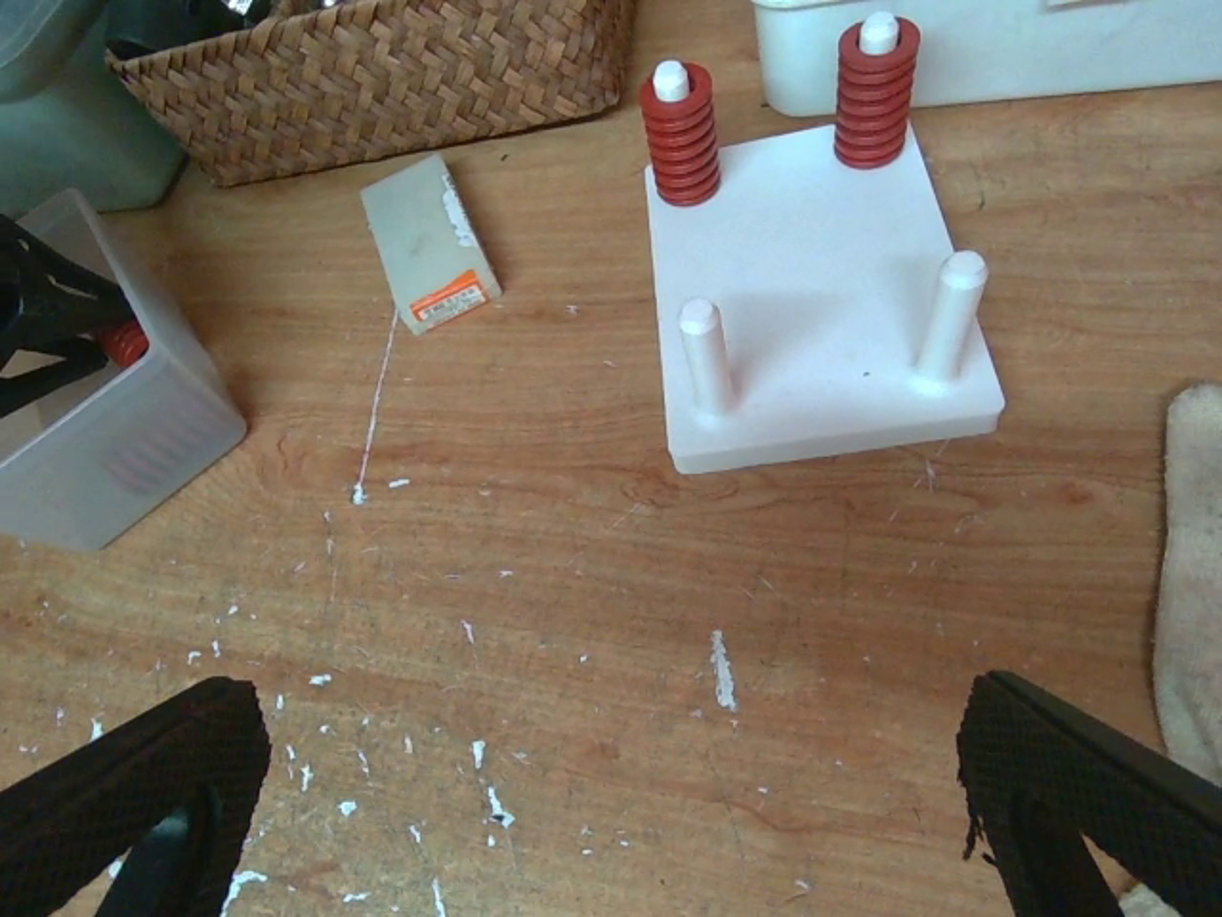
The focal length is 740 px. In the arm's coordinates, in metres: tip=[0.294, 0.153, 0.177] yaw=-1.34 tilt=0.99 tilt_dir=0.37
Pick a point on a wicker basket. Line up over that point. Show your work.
Wicker basket: at (358, 81)
Going straight down, the gripper lands at: (726, 805)
Error right in the picture ≈ -0.154 m
Error up in the picture ≈ 0.328 m
Picture right, in the arm's axes = (cos(yaw), sin(yaw)) = (cos(-1.34), sin(-1.34)) = (0.229, -0.973)
Picture up, in the arm's axes = (-sin(yaw), cos(yaw)) = (0.973, 0.229)
Move = error right * picture right + error up * picture up = -0.154 * (0.229, -0.973) + 0.328 * (0.973, 0.229) = (0.284, 0.225) m
Goal = tip + move = (0.294, 0.153) + (0.284, 0.225) = (0.578, 0.378) m
Length of the move = sqrt(0.284^2 + 0.225^2) = 0.362 m
Lined up already (within 0.02 m)? 0.362 >= 0.02, so no
